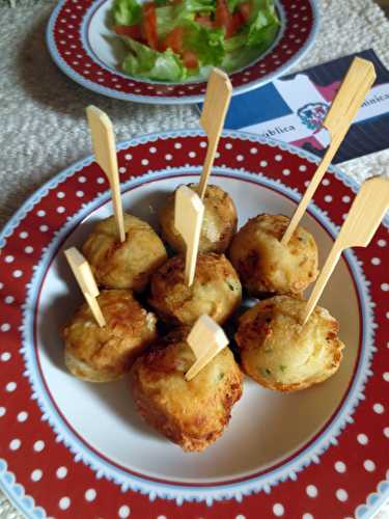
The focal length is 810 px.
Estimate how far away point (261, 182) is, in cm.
37.0
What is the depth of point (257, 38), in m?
0.450
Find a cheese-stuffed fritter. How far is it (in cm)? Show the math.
Pixel: (184, 397)
Edges: (144, 354), (223, 428)
Size in the image = sqrt((223 - 144)^2 + (428 - 354)^2) = 108 px
Actual size: about 4.1 cm
Distance from the camera = focal length * actual size / size in the image = 810 * 4.1 / 108 = 30.7 cm
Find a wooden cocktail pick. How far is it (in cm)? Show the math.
Pixel: (337, 127)
Edges: (285, 243), (366, 60)
Size in the image = sqrt((366 - 285)^2 + (243 - 60)^2) = 200 px
Actual size: about 7.2 cm
Distance from the camera = focal length * actual size / size in the image = 810 * 7.2 / 200 = 29.2 cm
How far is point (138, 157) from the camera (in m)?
0.374
